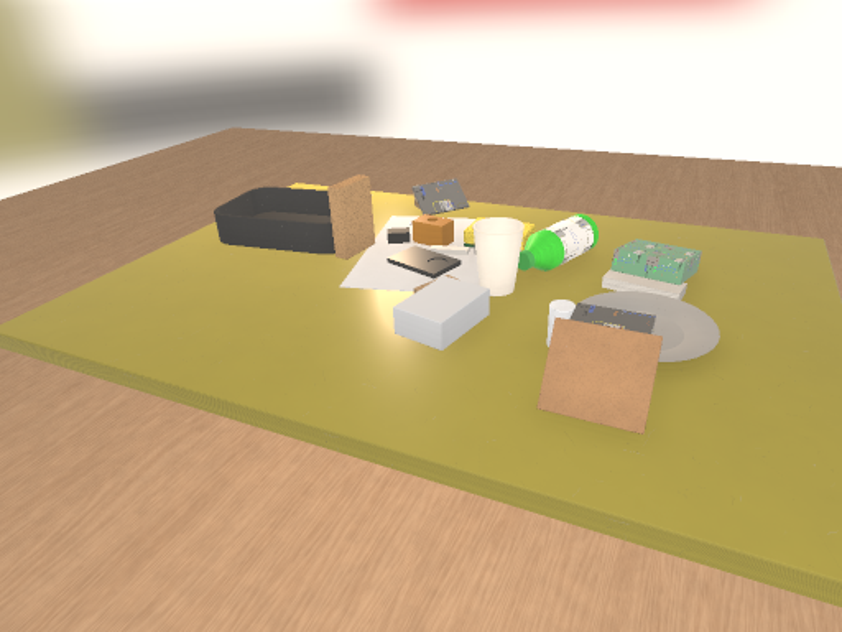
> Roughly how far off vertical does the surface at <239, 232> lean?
0°.
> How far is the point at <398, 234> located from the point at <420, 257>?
3.8 inches.
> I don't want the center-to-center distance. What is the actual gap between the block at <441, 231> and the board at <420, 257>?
1.1 inches.
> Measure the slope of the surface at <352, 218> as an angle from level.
90°.
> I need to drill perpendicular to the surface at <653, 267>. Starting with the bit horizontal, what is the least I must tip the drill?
12°.
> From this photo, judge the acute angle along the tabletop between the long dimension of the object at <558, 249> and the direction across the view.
43°.
